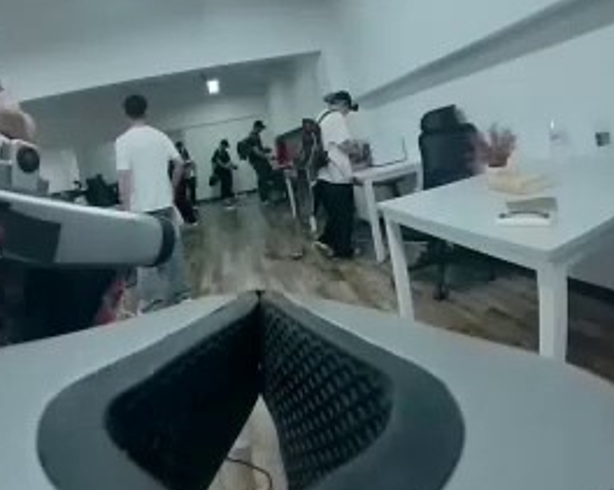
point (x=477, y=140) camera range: 1.5 m
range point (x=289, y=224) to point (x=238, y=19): 2.8 m
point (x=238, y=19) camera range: 3.2 m
